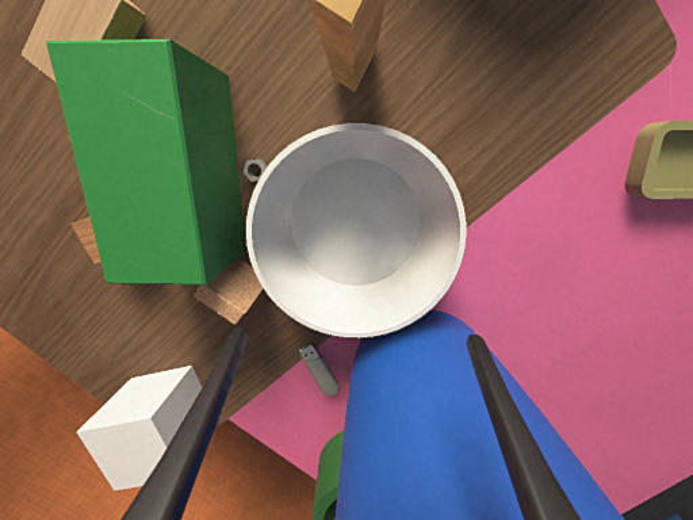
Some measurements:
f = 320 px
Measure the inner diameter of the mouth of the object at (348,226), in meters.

~0.112 m

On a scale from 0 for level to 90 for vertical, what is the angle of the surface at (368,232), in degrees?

~0°

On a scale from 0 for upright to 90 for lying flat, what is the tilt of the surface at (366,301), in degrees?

~23°

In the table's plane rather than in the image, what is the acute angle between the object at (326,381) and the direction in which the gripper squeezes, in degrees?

~64°

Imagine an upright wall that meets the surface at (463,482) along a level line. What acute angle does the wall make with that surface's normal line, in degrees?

~89°

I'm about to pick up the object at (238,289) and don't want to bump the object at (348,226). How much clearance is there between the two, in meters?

~0.015 m

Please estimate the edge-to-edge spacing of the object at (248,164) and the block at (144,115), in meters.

~0.005 m

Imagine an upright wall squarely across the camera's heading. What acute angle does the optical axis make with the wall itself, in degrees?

~18°

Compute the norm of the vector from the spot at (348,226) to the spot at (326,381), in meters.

~0.123 m

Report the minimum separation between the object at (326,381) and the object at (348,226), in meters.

~0.046 m

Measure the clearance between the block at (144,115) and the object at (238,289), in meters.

~0.003 m

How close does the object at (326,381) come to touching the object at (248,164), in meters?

~0.124 m

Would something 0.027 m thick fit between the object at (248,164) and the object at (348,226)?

no

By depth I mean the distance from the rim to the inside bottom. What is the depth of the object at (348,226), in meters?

~0.041 m

